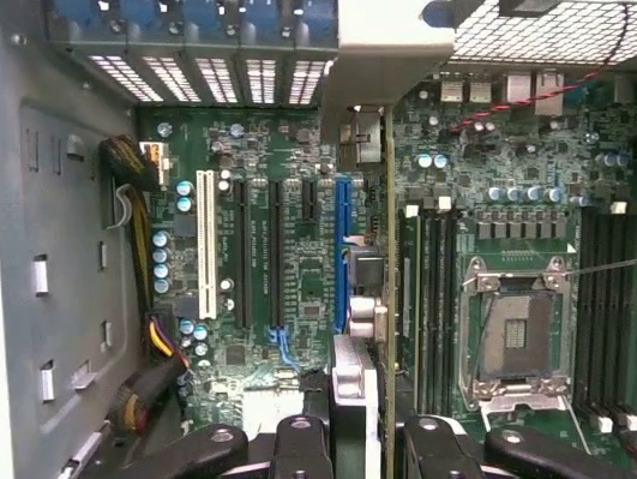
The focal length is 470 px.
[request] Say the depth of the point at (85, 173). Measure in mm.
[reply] 205 mm.
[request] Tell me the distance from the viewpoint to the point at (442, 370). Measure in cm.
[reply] 30.2 cm.
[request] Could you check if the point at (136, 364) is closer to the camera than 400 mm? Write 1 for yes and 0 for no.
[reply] 1
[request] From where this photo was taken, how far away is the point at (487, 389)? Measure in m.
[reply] 0.302 m.
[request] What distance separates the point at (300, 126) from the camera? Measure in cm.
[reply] 28.5 cm.
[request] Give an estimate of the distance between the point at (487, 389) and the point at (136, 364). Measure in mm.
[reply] 218 mm.
